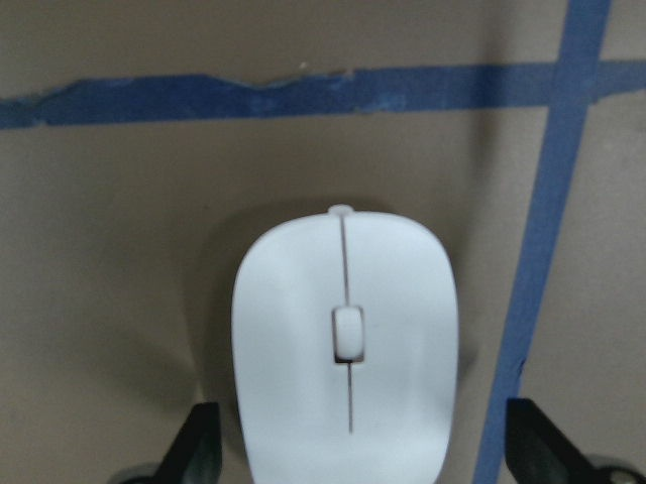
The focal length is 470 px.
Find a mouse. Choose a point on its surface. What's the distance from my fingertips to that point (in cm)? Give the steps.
Where the fingertips would meet: at (360, 414), depth: about 16.0 cm
Mouse: at (344, 310), depth: about 11.7 cm
Ahead = object depth - fingertip depth = 11.7 - 16.0 = -4.3 cm
Right of the fingertips: about -0.7 cm
Down from the fingertips: about -4.2 cm
Total distance = sqrt(ahead^2 + right^2 + down^2) = sqrt((-4.3)^2 + (-0.7)^2 + (-4.2)^2) = 6.1 cm
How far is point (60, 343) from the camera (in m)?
0.133
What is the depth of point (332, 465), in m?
0.135
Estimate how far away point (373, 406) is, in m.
0.129
